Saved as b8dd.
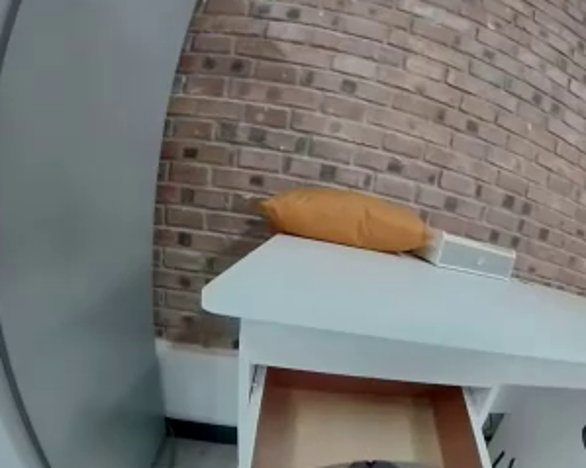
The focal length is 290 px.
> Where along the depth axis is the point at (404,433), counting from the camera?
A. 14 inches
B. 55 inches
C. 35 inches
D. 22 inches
A
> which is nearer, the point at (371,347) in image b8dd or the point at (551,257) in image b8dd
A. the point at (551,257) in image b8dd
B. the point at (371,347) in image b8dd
B
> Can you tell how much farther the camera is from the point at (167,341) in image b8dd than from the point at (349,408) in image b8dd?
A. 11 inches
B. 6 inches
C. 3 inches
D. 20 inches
D
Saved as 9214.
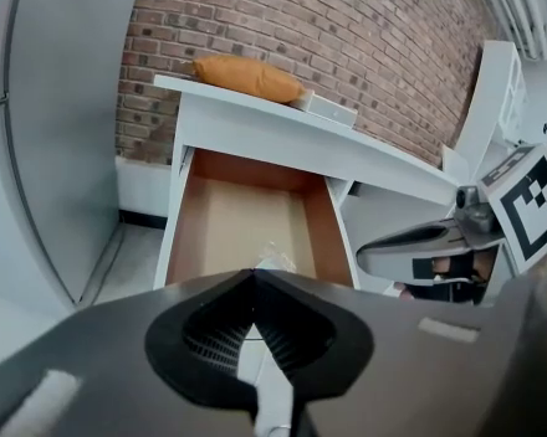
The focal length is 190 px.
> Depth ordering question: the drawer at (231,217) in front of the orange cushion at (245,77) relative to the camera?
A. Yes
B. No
A
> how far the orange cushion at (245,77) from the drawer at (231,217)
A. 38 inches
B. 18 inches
B
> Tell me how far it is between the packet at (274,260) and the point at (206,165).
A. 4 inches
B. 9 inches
B
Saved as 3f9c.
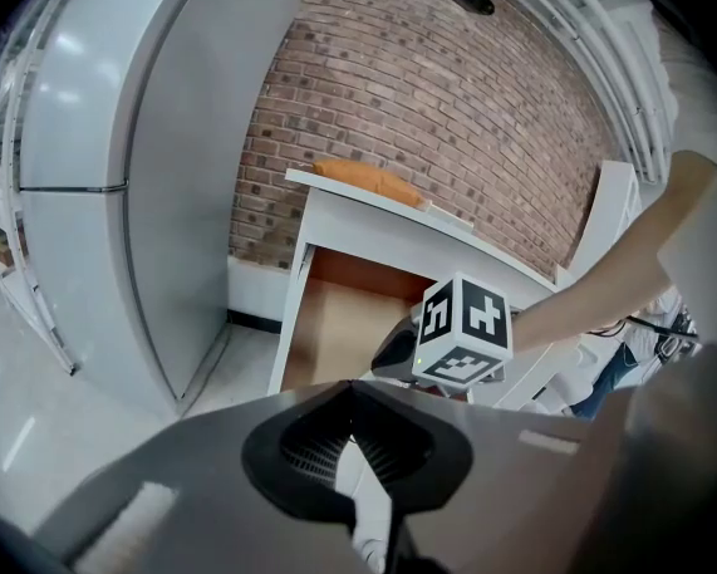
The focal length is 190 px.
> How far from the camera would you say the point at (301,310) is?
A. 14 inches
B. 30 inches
A
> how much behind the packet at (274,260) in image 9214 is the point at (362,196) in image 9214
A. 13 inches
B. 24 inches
B
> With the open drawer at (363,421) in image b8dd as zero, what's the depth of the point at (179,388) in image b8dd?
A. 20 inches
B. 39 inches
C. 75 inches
A
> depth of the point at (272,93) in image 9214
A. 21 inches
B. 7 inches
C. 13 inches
A
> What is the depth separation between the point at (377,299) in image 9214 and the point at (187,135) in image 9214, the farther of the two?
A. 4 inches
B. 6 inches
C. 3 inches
B
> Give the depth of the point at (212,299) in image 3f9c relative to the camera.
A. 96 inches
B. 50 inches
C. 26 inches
C
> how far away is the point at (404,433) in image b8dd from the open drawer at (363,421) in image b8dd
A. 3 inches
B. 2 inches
A
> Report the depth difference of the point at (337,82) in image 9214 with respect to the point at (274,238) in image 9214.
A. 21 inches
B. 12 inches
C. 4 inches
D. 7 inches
B
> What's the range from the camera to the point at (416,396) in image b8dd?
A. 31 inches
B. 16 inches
B
